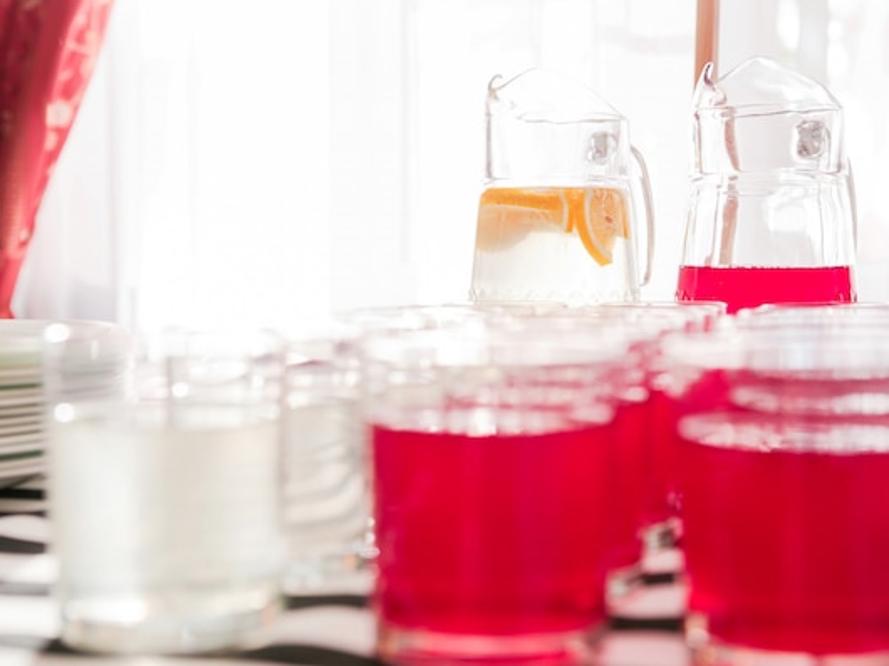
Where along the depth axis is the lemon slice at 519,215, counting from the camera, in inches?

about 49.1 inches

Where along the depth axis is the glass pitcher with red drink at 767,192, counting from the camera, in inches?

about 49.6 inches

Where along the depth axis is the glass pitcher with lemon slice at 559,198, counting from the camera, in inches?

about 49.0 inches

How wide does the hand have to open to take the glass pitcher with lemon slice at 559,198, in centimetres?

about 11.9 centimetres

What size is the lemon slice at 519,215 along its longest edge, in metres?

about 0.062 metres

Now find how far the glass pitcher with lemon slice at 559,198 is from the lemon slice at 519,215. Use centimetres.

about 3.0 centimetres

